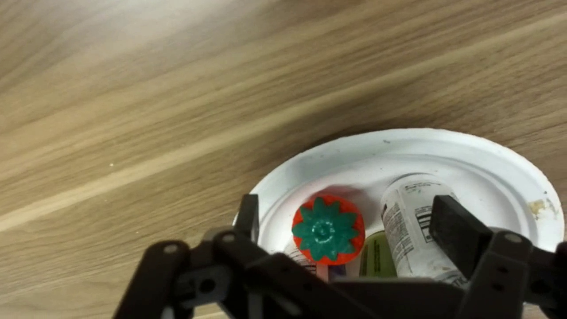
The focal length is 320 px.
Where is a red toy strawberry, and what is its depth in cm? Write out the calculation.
Pixel: (328, 227)
Edge pixels: (293, 223), (364, 235)
Apparent span = √((364 − 293)² + (235 − 223)²) = 72 px
Actual span ≈ 4.6 cm
Depth = focal length × actual span / apparent span = 320 × 4.6 / 72 = 20.4 cm
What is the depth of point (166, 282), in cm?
9.2
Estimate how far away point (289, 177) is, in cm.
19.2
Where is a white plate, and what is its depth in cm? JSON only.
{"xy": [328, 163], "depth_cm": 18.3}
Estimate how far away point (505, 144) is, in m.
0.193
